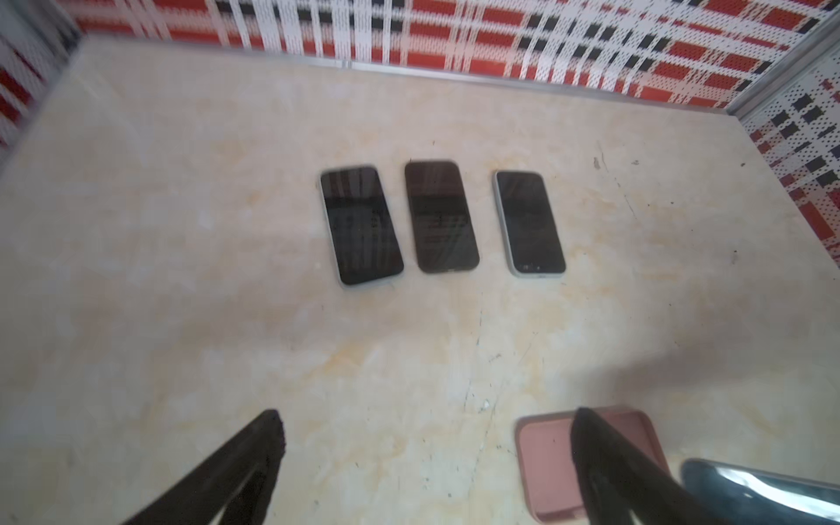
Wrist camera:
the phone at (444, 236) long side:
146 mm
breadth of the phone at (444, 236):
74 mm
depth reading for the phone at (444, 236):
355 mm
